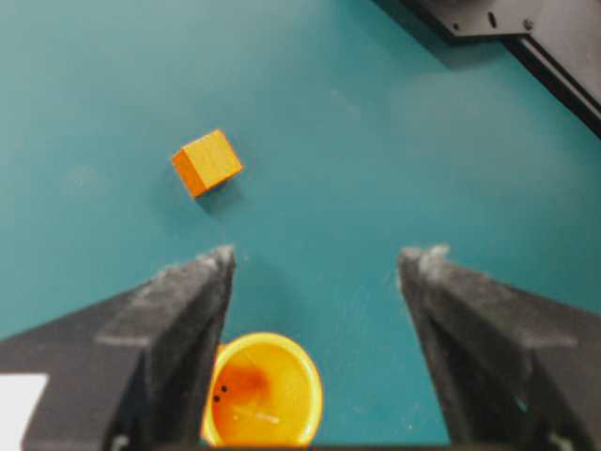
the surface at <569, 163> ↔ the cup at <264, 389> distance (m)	0.288
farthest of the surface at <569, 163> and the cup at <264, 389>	surface at <569, 163>
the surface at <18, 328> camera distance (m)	0.289
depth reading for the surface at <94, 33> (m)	0.329
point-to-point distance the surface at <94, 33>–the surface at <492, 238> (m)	0.283
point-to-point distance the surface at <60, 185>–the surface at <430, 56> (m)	0.239
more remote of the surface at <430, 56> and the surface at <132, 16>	surface at <430, 56>
